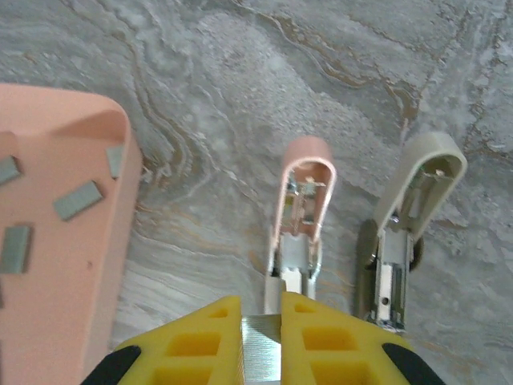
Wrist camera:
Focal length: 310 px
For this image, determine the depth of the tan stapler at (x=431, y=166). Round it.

13 centimetres or so.

